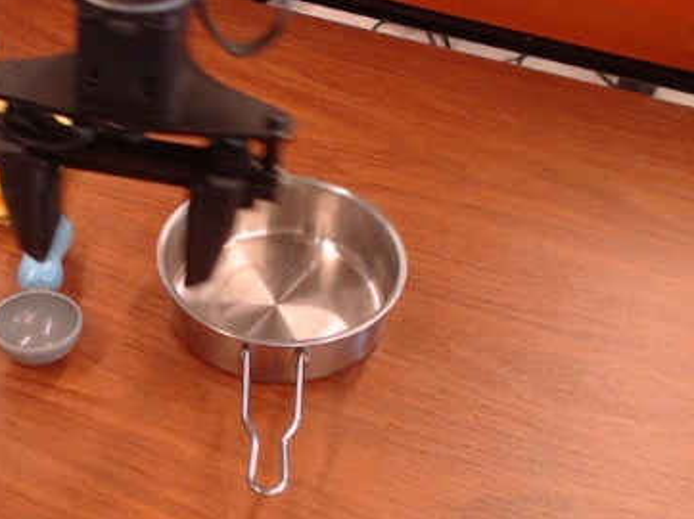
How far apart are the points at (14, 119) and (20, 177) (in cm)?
1.8
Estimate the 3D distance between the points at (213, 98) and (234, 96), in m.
0.007
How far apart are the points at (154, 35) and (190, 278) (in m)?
0.095
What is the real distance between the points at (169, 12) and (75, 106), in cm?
4.9
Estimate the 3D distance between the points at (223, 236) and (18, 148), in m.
0.071
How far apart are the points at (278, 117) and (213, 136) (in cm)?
2.8
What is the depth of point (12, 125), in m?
0.363
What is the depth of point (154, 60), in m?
0.331
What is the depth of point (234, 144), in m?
0.360
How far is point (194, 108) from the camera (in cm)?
35.3
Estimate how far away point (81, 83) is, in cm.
34.1
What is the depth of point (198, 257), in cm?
38.3
